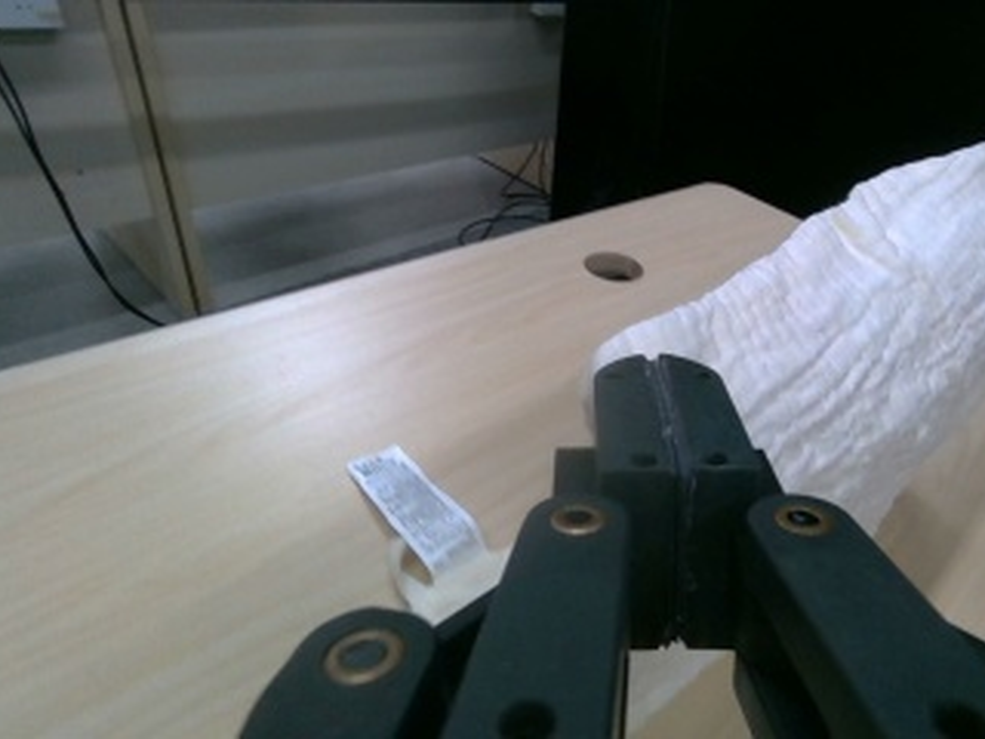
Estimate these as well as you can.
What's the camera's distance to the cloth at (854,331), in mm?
The estimated depth of the cloth at (854,331) from the camera is 208 millimeters.
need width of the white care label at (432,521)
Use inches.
The white care label at (432,521) is roughly 1.1 inches across.
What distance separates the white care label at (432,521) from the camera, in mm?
In camera coordinates, the white care label at (432,521) has a depth of 323 millimeters.
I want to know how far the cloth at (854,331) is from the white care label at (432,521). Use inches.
The distance separating the cloth at (854,331) and the white care label at (432,521) is roughly 8.4 inches.
